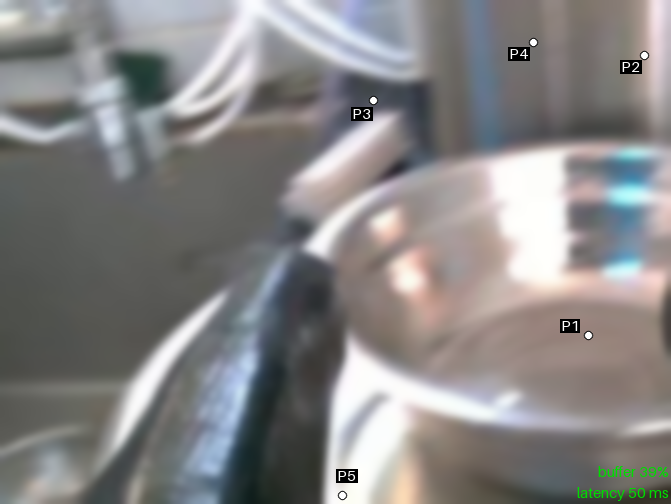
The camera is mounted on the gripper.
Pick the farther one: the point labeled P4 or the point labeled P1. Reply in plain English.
The point labeled P4, it's more distant.
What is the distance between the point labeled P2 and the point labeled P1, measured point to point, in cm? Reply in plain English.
roughly 11.0 cm
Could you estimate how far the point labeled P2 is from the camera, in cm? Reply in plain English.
Approximately 25.0 cm.
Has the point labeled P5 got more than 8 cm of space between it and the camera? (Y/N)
Y.
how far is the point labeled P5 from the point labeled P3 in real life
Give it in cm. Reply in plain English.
It's about 29.0 cm.
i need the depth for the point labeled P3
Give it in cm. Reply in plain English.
I'd estimate 44.1 cm.
